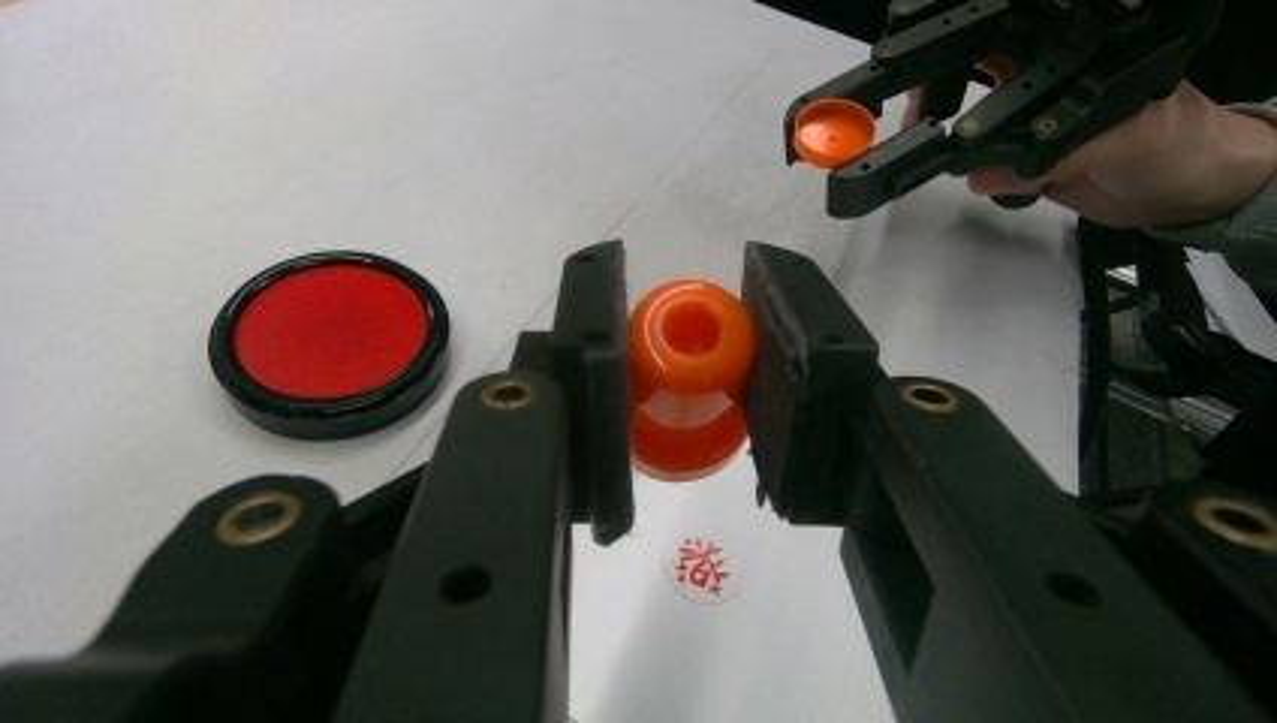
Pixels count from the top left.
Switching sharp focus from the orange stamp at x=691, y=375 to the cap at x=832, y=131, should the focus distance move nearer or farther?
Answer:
farther
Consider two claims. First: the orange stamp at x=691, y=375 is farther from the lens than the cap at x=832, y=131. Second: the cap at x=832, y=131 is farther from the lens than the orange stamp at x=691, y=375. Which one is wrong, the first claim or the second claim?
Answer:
the first claim
